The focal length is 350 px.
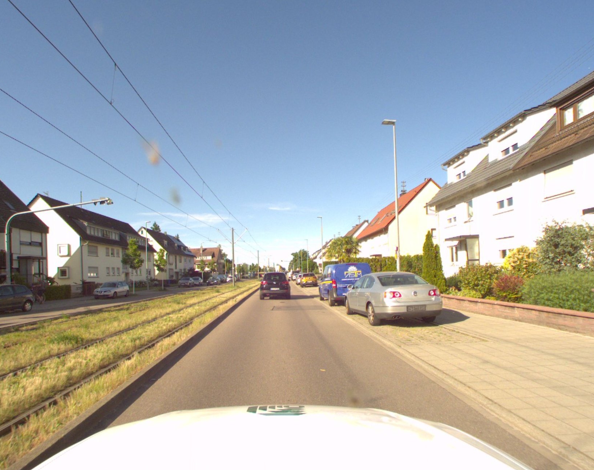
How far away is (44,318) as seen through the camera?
13.4 meters

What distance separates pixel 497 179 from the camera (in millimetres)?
20277

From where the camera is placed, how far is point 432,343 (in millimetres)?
7088

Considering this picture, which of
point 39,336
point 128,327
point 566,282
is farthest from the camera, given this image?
point 128,327

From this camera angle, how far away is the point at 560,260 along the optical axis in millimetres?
11522

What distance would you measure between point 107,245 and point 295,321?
142 feet

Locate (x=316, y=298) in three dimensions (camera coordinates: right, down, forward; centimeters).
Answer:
(108, 370, 2040)

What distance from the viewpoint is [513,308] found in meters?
9.62

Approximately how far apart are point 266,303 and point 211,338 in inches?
386

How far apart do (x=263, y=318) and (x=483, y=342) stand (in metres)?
6.80

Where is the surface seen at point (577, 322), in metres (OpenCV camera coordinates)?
(5.81, 1.83, 7.68)

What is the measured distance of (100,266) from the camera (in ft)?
143

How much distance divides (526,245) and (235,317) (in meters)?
11.8

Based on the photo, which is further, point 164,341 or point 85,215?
point 85,215

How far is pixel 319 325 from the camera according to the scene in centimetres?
997

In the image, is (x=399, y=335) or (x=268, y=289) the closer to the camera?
(x=399, y=335)

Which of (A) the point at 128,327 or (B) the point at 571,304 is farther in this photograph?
(A) the point at 128,327

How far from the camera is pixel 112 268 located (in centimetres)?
4678

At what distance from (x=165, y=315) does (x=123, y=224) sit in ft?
180

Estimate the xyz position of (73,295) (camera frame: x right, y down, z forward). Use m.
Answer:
(-21.44, 5.63, 31.62)

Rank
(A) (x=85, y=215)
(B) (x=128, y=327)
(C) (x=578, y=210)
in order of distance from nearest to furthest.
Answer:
(B) (x=128, y=327) < (C) (x=578, y=210) < (A) (x=85, y=215)

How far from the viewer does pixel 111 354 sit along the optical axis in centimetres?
617

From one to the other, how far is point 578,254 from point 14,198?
139 ft
